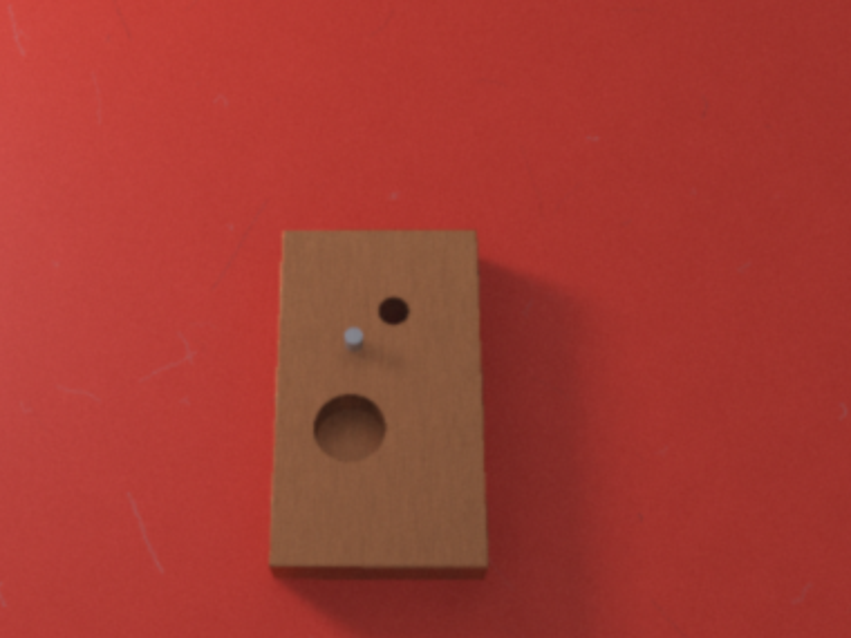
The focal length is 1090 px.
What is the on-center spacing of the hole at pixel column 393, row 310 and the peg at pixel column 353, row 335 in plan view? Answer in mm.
19mm
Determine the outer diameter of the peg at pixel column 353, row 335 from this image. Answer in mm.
6mm
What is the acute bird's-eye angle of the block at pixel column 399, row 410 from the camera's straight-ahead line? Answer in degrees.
5°
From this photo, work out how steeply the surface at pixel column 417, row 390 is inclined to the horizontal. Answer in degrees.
0°
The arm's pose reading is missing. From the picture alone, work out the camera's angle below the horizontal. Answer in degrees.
64°
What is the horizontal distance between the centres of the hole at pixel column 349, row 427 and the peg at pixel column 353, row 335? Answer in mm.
32mm
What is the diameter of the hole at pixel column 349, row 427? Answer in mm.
25mm
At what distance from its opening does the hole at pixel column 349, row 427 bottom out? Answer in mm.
15mm
